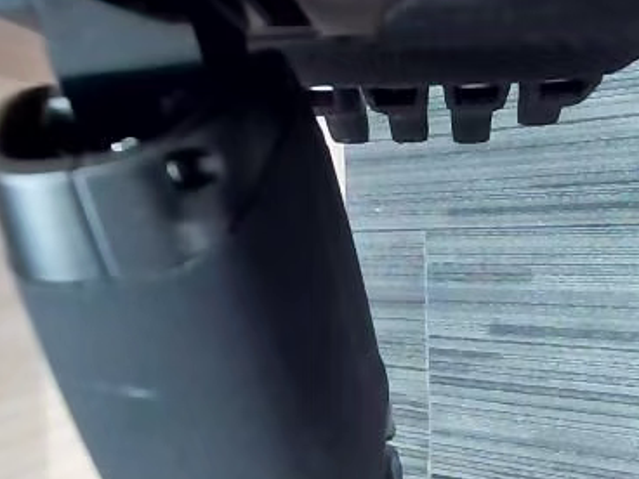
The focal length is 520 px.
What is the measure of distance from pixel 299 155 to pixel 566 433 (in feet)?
2.043

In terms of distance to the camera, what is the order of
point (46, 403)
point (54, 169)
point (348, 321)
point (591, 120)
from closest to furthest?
point (54, 169) < point (348, 321) < point (591, 120) < point (46, 403)

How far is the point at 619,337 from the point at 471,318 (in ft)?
0.555

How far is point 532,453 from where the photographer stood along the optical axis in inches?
23.31

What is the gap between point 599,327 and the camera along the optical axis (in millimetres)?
541

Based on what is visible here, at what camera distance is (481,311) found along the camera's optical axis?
613mm

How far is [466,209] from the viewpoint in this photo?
0.616m

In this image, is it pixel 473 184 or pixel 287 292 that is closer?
pixel 287 292

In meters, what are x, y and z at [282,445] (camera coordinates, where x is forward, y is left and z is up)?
(0.069, 0.004, -0.026)

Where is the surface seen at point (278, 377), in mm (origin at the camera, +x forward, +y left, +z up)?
(67, 5, -17)

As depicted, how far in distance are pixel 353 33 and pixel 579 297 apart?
576 millimetres

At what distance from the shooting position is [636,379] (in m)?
0.524

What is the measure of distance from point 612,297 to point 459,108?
0.532 metres

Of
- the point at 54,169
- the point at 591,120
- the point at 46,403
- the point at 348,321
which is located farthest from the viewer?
the point at 46,403

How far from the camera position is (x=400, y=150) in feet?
2.162

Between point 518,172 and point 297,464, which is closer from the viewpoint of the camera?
point 297,464

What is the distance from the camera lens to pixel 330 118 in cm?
10.4

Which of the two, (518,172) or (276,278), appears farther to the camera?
(518,172)

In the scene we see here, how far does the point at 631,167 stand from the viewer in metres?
0.512

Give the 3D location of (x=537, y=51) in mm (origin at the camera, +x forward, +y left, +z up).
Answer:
(60, -27, 23)

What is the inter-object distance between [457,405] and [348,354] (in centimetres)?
61.6

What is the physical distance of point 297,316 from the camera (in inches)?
2.66
